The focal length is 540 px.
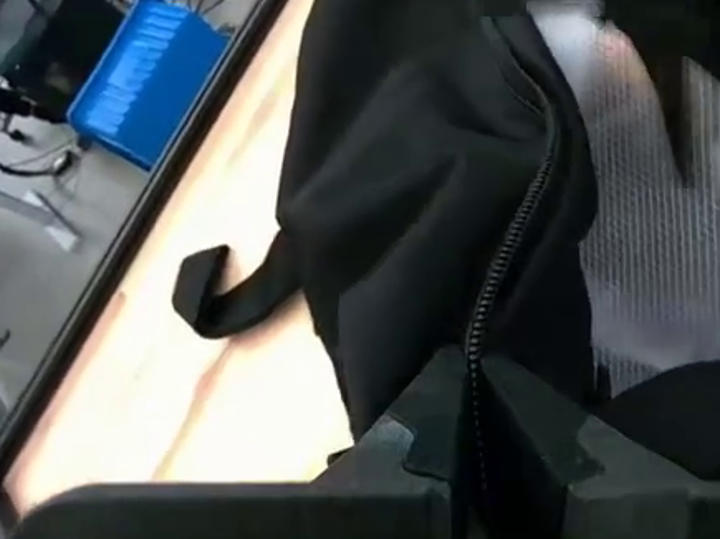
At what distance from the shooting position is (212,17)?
258.2 centimetres

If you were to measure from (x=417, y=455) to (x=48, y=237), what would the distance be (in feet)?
10.14

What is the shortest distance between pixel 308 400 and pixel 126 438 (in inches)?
7.55

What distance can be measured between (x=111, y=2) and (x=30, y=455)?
7.636 feet

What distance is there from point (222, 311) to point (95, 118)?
133.5cm

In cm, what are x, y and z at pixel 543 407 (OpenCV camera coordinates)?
(2.6, 2.0, 7.4)

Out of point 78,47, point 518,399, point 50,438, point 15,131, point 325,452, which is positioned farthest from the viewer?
point 15,131

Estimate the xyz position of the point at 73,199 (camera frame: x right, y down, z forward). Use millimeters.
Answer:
(-1370, -338, 2763)

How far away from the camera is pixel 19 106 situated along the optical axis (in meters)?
2.66

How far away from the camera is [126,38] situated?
5.245 feet

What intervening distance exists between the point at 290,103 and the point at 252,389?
260 mm

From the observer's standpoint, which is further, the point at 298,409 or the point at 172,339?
the point at 172,339

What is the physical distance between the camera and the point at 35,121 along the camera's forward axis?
306.3 cm

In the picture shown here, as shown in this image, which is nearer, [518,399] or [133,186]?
[518,399]

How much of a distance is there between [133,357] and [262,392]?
16.7cm

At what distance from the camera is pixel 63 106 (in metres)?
2.49

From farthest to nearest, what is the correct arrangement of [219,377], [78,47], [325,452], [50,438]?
[78,47] → [50,438] → [219,377] → [325,452]

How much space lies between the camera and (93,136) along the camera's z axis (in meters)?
1.55

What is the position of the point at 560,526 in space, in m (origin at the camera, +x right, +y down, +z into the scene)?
(0.023, 0.030, 0.058)

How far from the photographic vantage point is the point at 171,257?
1.712 ft

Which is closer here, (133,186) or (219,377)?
(219,377)

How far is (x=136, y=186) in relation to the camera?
2.46 m

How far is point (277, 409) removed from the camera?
380mm
